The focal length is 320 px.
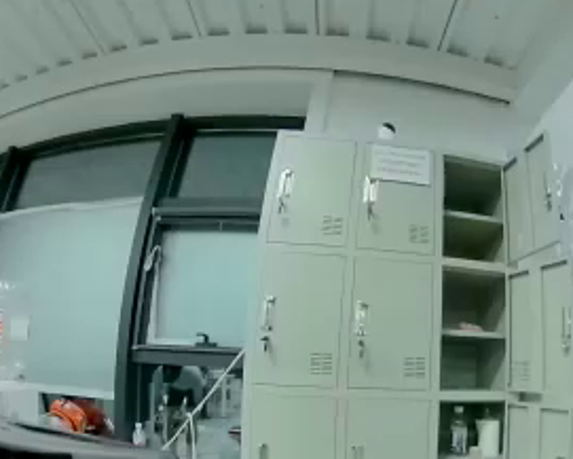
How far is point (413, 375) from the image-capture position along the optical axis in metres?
0.840

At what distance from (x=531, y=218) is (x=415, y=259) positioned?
16.87 inches

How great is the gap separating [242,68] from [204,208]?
0.870 metres

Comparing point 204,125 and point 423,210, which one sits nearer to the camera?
point 423,210

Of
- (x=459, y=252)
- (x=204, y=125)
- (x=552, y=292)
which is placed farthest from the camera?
(x=204, y=125)

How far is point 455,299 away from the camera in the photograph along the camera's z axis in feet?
4.073

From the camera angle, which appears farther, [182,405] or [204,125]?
[204,125]

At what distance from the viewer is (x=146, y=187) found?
2183 mm

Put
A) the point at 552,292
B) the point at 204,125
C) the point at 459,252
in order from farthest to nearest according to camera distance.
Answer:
the point at 204,125, the point at 459,252, the point at 552,292

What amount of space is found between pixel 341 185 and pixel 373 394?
2.341 ft

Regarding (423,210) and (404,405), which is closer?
(404,405)

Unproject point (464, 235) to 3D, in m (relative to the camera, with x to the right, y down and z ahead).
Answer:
(0.700, -0.010, 1.185)

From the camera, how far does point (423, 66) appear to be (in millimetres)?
1853

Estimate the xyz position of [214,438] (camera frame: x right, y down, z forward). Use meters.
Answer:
(-0.456, 1.044, 1.520)

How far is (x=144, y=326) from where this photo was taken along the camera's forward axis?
6.154ft

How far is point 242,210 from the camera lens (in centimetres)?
198.4

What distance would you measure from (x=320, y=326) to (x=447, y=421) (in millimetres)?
569

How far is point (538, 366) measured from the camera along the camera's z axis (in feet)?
2.227

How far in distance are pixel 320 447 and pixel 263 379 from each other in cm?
26.9

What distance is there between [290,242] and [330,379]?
18.08 inches

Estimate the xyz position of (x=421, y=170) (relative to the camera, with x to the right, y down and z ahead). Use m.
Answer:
(0.470, -0.237, 1.137)

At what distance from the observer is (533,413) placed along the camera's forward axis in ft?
2.057

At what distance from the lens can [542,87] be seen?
1.526 m
